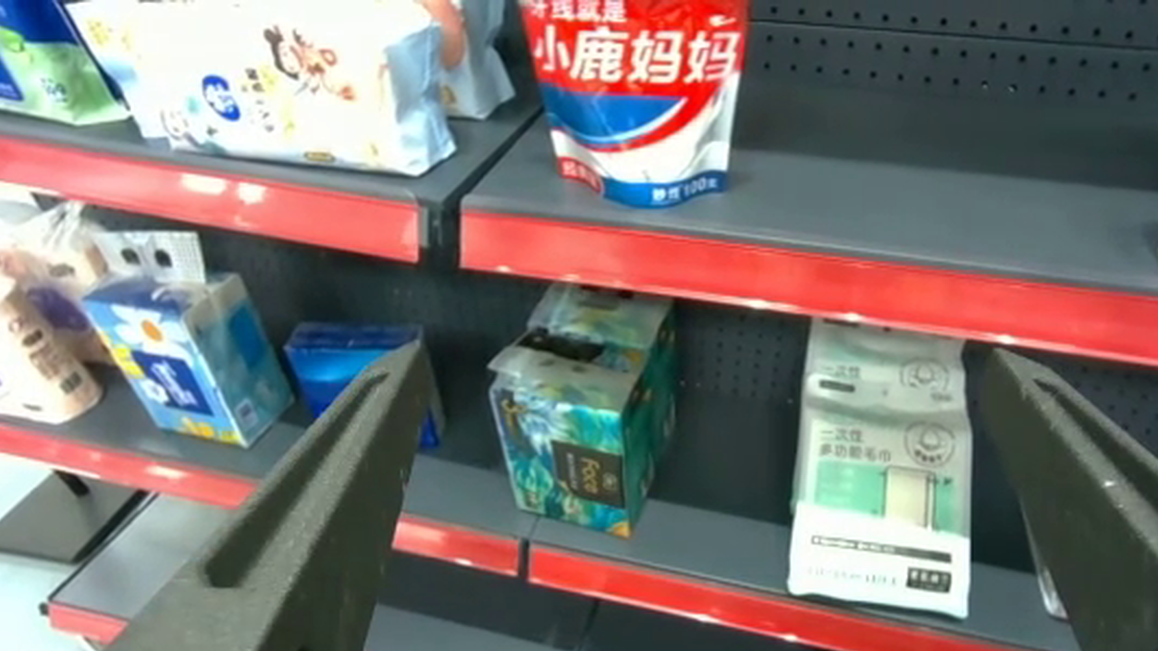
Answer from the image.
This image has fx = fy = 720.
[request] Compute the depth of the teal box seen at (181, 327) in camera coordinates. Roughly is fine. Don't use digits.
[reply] seven hundred thirty-four millimetres
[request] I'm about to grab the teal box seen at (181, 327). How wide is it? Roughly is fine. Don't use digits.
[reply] one hundred sixty-three millimetres
